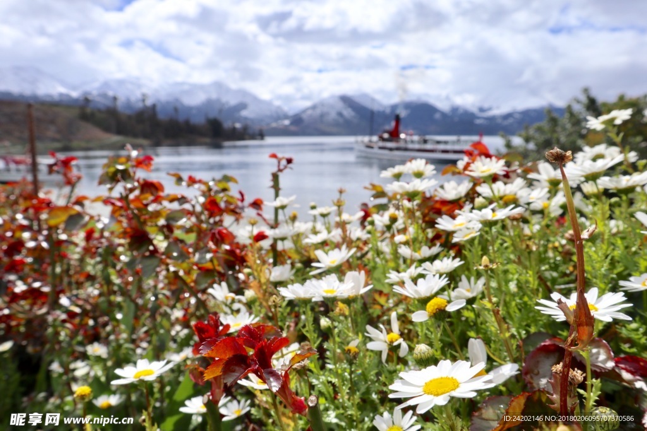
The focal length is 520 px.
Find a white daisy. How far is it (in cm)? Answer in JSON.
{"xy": [439, 383], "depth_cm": 24.2}
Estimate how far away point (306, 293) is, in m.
0.249
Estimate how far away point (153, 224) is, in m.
0.282
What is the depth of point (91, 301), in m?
0.301
